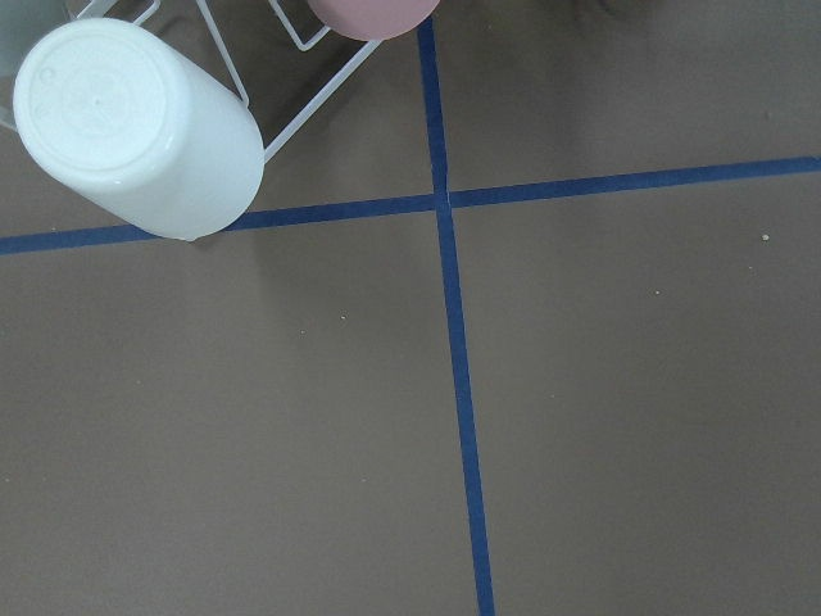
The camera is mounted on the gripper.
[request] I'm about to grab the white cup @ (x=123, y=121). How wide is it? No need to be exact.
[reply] 6cm.
